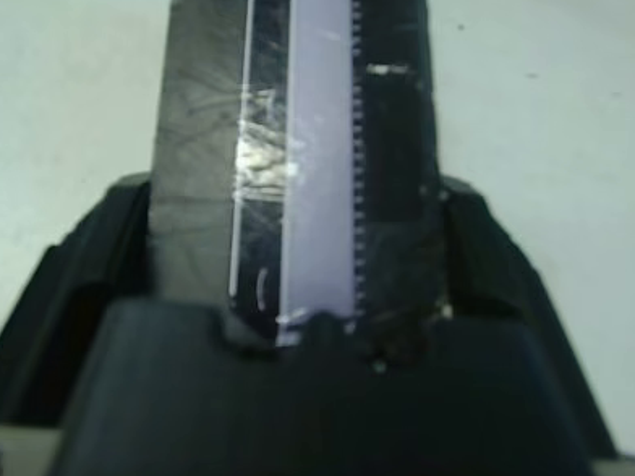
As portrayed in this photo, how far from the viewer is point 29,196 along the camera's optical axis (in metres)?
0.114

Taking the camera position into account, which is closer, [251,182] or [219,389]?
[219,389]

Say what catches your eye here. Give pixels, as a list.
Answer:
- lid [292,94]

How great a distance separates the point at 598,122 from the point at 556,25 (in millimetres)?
49

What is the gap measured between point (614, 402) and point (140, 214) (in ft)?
0.439

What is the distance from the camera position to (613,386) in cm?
13.9

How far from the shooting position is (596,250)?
0.159 m

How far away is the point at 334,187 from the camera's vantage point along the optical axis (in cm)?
9.0

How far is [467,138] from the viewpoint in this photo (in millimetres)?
163

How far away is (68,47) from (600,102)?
0.190 meters

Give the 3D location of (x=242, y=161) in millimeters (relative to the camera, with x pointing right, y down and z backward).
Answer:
(-15, -15, -91)

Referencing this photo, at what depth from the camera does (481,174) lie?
0.158 metres

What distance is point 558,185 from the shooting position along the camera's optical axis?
6.54 inches

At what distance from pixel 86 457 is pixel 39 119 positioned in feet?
0.359

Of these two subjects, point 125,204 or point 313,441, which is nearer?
point 313,441

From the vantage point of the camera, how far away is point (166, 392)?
4.8 cm

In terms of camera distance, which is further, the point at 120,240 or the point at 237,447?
the point at 120,240

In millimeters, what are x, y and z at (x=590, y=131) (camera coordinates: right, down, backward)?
(100, -39, -182)
